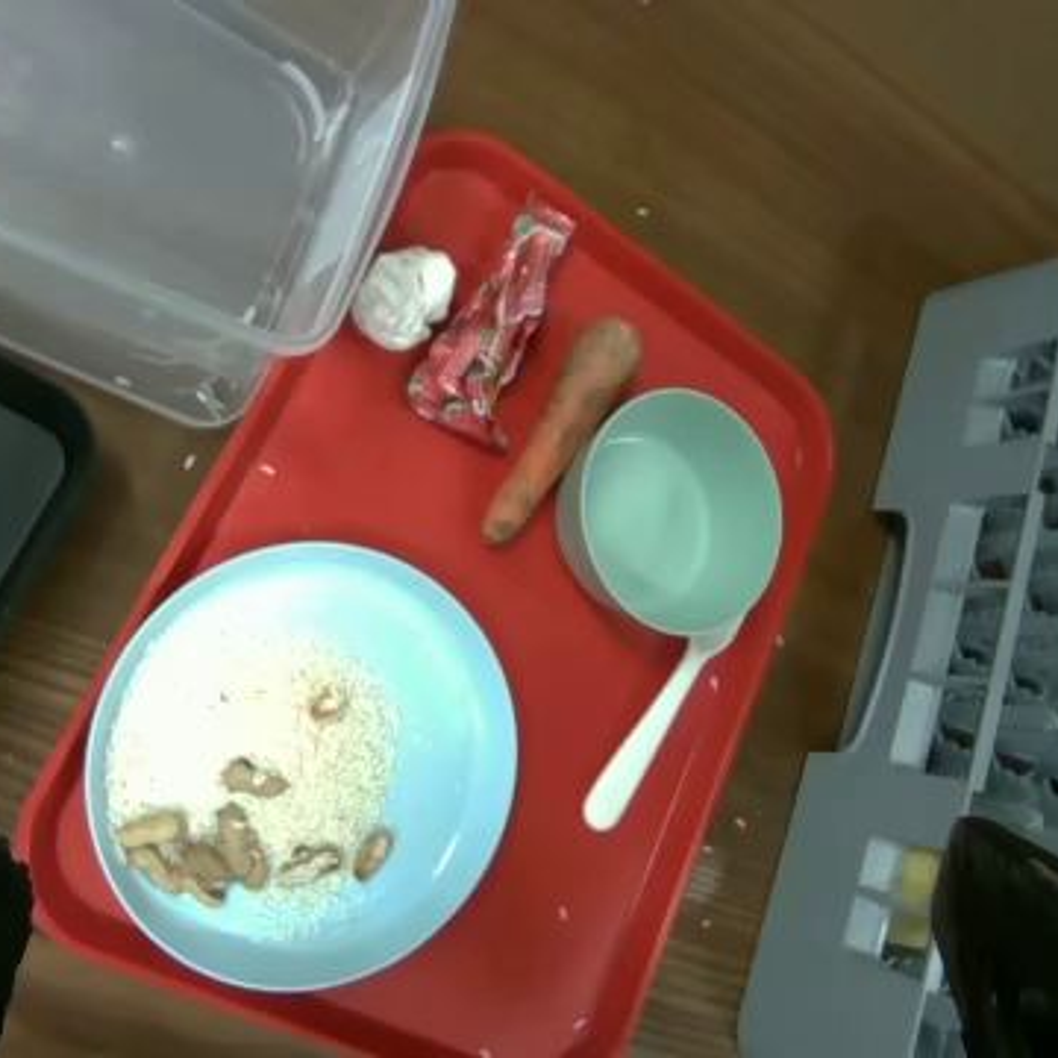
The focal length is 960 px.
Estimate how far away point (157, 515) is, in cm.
40.2
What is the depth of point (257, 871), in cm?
39.3
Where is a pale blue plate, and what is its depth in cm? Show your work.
Location: (312, 589)
Opposite edges: (301, 545), (301, 988)
Apparent size = 988 - 545 = 443 px
True size: about 18.3 cm
Depth = focal length * true size / apparent size = 960 * 18.3 / 443 = 39.7 cm
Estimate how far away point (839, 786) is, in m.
0.511
